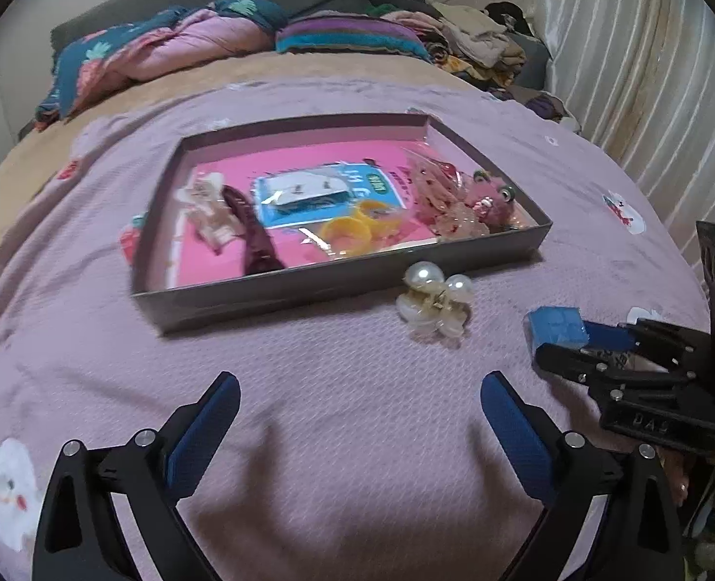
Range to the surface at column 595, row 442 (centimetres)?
About 13.2 centimetres.
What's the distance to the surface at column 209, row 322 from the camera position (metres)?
About 0.163 metres.
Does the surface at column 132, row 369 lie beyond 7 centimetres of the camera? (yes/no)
Yes.
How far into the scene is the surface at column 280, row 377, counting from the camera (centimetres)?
About 15.2 centimetres.
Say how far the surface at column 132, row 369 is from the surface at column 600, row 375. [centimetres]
About 26.3 centimetres.
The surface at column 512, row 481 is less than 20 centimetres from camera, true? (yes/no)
Yes.
